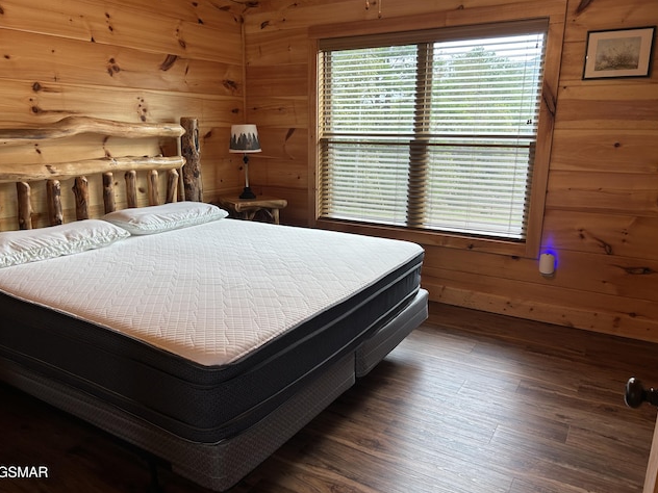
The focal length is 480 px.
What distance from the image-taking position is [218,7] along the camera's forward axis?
4.00m

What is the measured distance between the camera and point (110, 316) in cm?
174

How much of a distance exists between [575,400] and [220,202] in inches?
119

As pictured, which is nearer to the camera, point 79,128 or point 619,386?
point 619,386

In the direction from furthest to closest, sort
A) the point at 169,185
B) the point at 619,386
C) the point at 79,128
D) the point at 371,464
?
the point at 169,185, the point at 79,128, the point at 619,386, the point at 371,464

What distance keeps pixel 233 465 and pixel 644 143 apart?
9.46 feet

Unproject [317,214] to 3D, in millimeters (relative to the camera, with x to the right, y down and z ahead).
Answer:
(-105, -279, 4218)

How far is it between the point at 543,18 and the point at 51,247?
3179 millimetres

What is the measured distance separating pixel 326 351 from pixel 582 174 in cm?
217

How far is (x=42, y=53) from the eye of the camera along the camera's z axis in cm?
287

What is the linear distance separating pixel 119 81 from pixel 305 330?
98.5 inches

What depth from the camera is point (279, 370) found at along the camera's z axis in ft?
5.61

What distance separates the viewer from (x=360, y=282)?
219 cm

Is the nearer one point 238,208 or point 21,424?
point 21,424

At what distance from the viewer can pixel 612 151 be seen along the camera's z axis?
9.74ft

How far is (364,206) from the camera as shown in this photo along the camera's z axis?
4003 mm

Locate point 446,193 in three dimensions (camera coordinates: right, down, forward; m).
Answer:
(0.88, -0.39, 3.61)

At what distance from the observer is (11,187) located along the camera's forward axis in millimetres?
2835

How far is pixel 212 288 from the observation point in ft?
6.77

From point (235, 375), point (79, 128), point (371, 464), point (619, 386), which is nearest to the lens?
point (235, 375)

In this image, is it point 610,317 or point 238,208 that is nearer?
point 610,317

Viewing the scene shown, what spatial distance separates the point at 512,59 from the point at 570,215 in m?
1.10

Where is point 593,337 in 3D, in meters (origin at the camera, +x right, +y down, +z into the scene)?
(1.72, 0.59, 3.12)
